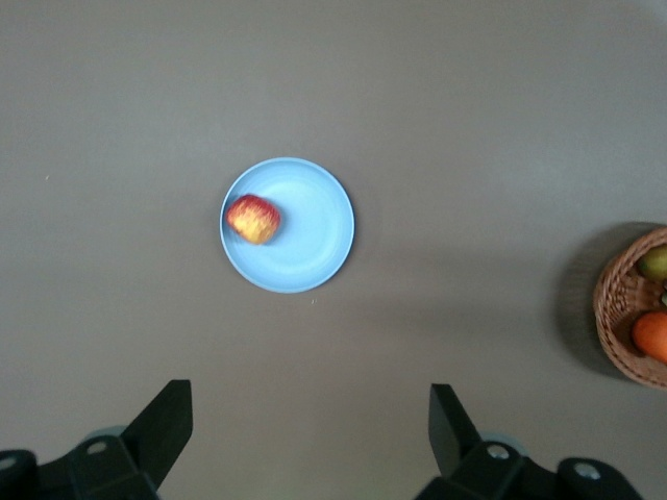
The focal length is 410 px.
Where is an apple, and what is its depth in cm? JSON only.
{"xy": [253, 218], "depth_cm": 55.1}
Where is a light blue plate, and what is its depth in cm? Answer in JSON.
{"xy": [304, 254], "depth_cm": 62.2}
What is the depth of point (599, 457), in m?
0.661
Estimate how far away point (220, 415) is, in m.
0.670
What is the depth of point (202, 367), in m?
0.659
